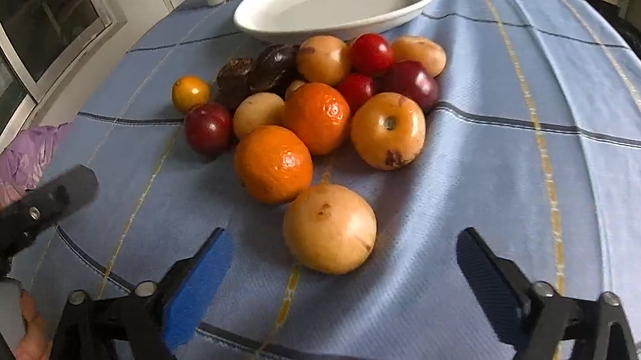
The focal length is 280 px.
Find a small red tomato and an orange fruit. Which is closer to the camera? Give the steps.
Small red tomato: pixel (371, 53), depth: about 18.3 cm
Orange fruit: pixel (273, 165), depth: about 14.2 cm
Depths: 14.2 < 18.3
Closer to the camera: orange fruit
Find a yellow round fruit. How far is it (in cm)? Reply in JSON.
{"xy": [329, 224], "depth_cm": 12.2}
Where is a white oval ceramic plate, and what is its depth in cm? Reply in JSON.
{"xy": [346, 0], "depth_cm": 33.3}
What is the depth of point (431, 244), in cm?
14.0
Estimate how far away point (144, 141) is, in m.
0.24
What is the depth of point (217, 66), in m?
0.29
